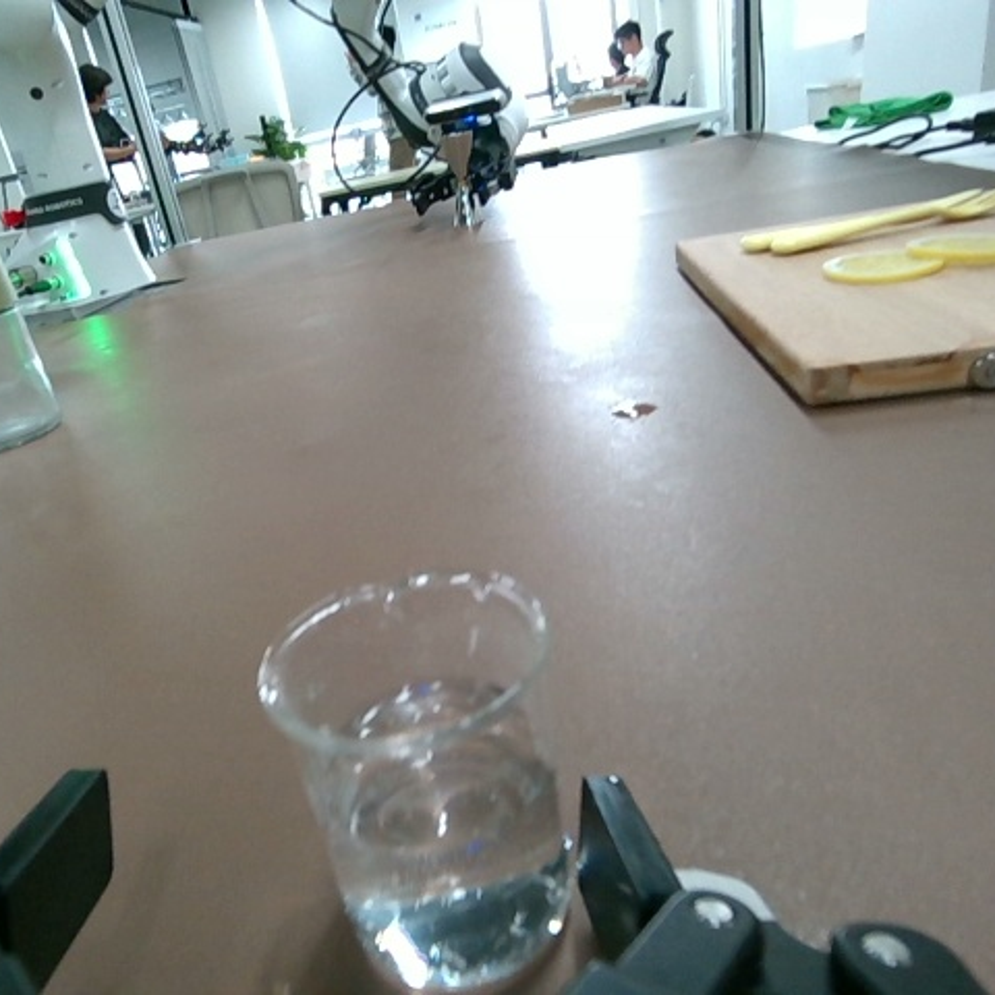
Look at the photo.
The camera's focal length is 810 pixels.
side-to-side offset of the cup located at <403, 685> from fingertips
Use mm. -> Right 10 mm.
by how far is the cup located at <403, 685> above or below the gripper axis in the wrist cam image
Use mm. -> Up 18 mm.
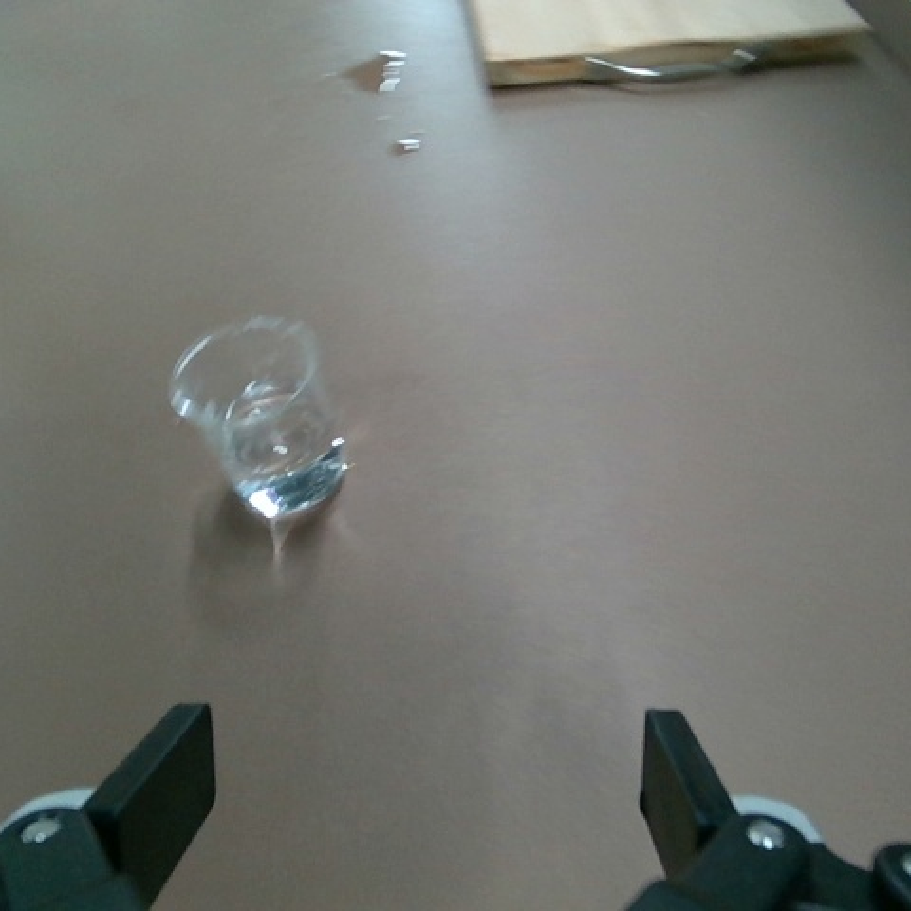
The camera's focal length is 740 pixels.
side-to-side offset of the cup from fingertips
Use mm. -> Left 91 mm.
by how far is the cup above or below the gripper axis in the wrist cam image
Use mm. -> Up 74 mm.
